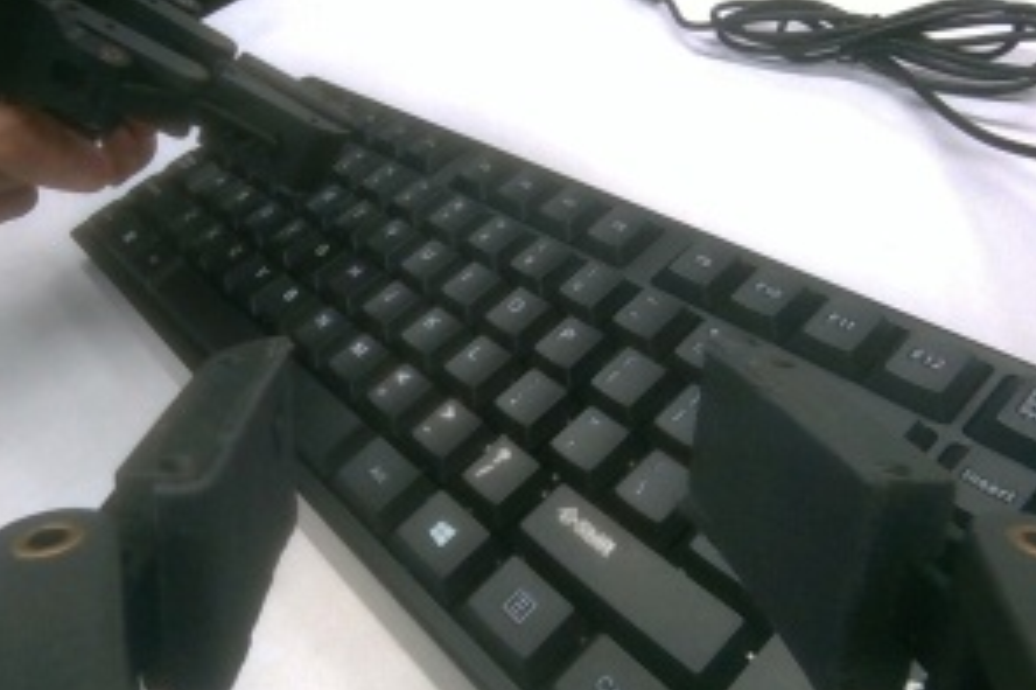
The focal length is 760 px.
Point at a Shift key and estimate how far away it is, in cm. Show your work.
Location: (677, 625)
Opposite edges: (534, 514), (714, 653)
Size in the image = √((714 - 534)² + (653 - 514)²) = 227 px
Physical size ≈ 4.3 cm
Distance from the camera = focal length · physical size / size in the image = 760 · 4.3 / 227 = 14.4 cm
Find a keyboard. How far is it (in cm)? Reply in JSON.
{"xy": [502, 309], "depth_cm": 20.6}
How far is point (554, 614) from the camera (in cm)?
14.7
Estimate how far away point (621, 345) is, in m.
0.192
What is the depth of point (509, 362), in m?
0.194
